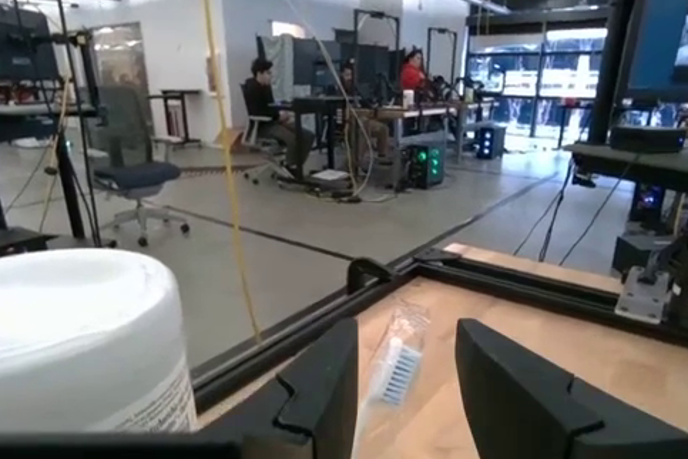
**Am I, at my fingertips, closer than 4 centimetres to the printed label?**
No

